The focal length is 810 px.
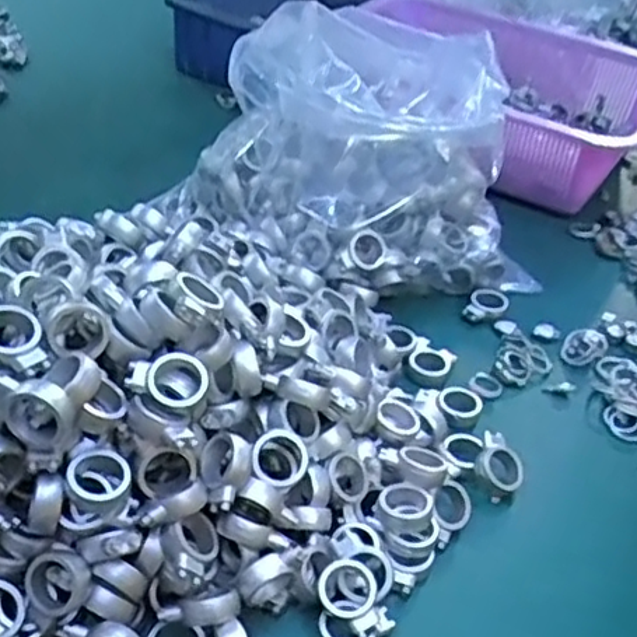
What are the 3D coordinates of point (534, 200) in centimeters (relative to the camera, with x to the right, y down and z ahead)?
(17.2, -9.2, 67.2)

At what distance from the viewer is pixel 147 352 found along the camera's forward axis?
36.0cm

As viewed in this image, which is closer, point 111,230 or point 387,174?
point 111,230

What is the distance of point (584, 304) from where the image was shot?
0.57m

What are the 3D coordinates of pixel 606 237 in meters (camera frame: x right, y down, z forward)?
(0.220, -0.060, 0.641)

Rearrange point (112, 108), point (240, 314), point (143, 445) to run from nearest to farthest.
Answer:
point (143, 445), point (240, 314), point (112, 108)

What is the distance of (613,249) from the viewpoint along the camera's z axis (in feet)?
2.07

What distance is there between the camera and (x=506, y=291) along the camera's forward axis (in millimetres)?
578

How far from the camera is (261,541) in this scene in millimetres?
348

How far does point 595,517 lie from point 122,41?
2.258ft

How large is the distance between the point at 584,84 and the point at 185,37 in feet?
1.23

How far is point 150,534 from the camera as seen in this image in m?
0.34

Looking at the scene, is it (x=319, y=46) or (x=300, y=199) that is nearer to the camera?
(x=319, y=46)

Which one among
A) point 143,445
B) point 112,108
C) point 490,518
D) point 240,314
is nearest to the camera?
point 143,445

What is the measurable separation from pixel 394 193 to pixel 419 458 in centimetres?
21.6

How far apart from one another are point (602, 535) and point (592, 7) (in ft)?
1.91

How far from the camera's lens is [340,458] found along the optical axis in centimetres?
39.5

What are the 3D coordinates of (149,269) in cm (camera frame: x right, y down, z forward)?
(-7.8, -2.2, 37.6)

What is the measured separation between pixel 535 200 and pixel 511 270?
110 mm

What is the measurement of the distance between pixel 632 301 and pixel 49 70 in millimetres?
580

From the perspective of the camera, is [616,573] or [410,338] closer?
[616,573]

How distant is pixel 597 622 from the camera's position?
37.8 centimetres

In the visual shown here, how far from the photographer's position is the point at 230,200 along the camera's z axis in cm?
55.1
